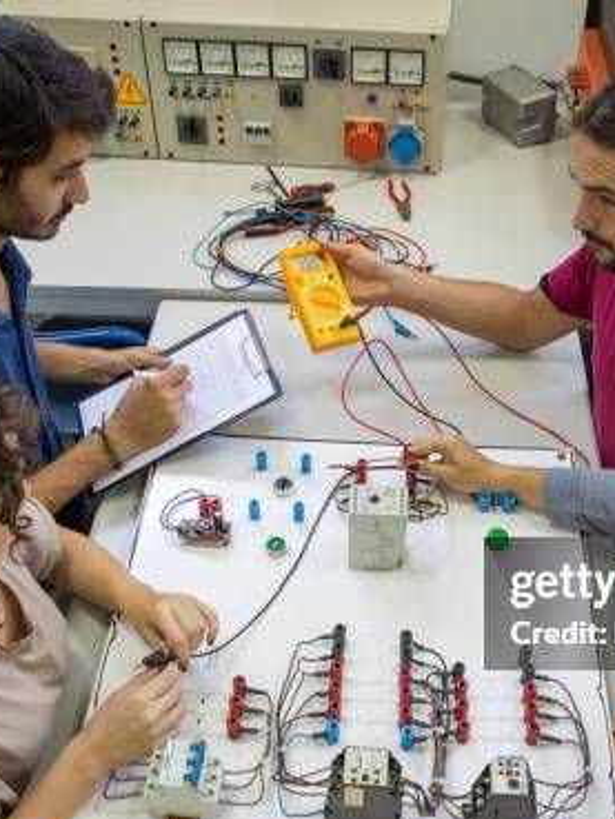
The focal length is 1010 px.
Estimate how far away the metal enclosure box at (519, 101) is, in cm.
236.5
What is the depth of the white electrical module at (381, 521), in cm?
134.0
